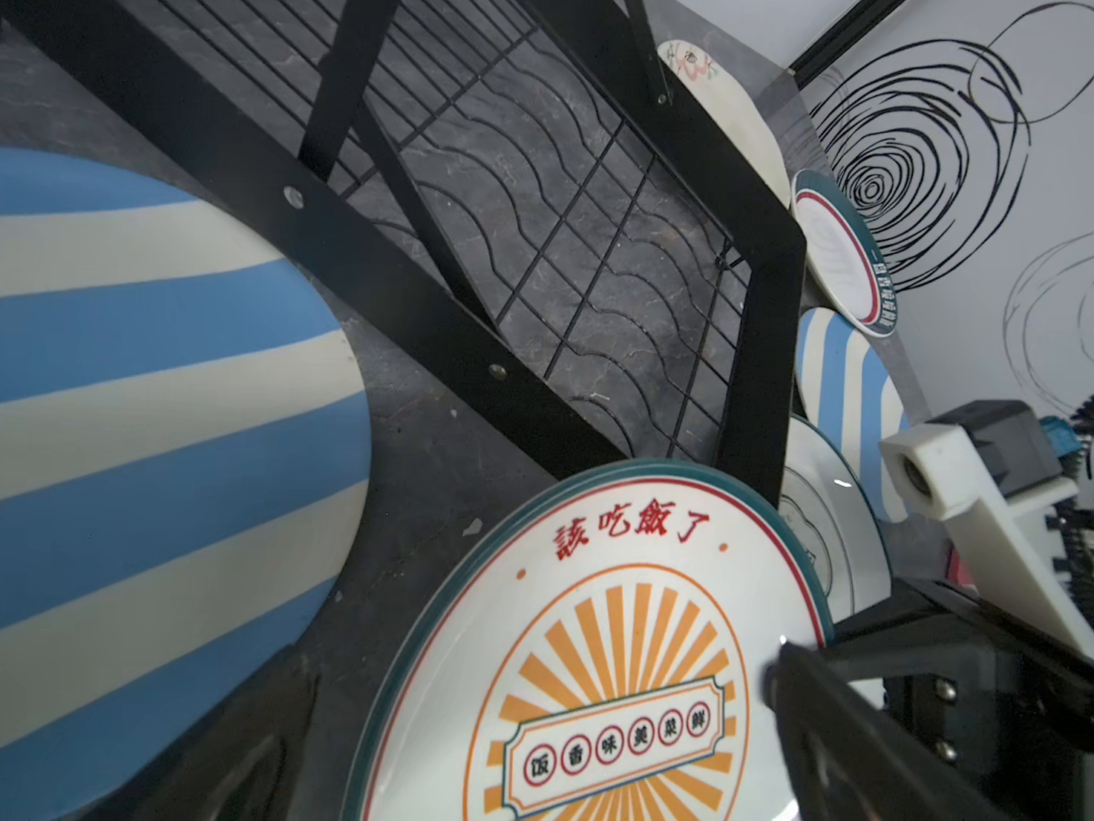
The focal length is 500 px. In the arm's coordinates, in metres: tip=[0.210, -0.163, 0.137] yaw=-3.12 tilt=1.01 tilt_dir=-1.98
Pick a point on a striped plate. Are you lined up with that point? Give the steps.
Striped plate: at (107, 442)
Spot straight below the gripper: (459, 660)
Error right in the image: about -0.094 m
Error up in the image: about 0.063 m
Image right, in the arm's axes = (cos(yaw), sin(yaw)) = (cos(-3.12), sin(-3.12)) = (-1.000, -0.022)
Image up, in the arm's axes = (-sin(yaw), cos(yaw)) = (0.022, -1.000)
Move = error right * image right + error up * image up = -0.094 * (-1.000, -0.022) + 0.063 * (0.022, -1.000) = (0.095, -0.061) m
Goal = tip + move = (0.210, -0.163) + (0.095, -0.061) = (0.305, -0.224) m
Distance to move = sqrt(0.095^2 + (-0.061)^2) = 0.113 m
Lined up (within 0.02 m)? 0.113 >= 0.02, so no
